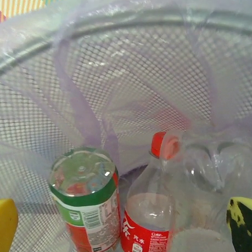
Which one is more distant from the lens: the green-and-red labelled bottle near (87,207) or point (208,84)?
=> the green-and-red labelled bottle near (87,207)
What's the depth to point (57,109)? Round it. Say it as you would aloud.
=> fifteen centimetres
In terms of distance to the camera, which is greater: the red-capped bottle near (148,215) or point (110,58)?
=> the red-capped bottle near (148,215)
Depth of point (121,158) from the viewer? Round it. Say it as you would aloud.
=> twenty-eight centimetres
